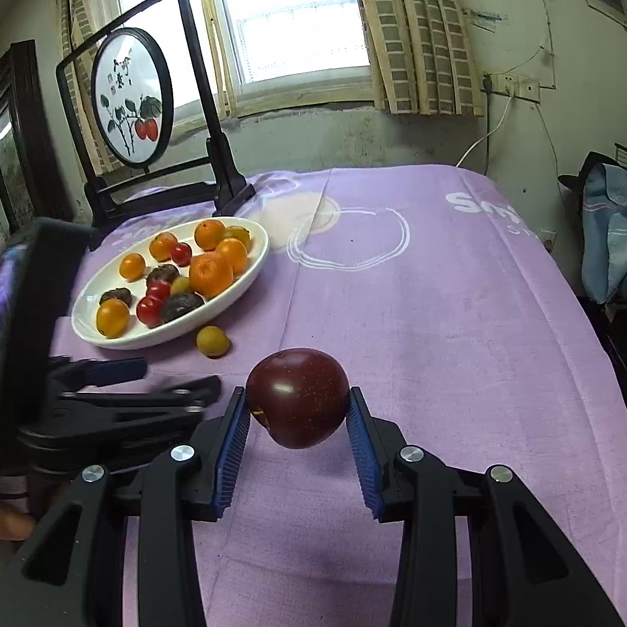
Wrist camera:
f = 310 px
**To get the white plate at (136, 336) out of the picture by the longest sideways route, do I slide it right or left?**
Right

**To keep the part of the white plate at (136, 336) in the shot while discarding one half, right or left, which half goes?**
Right

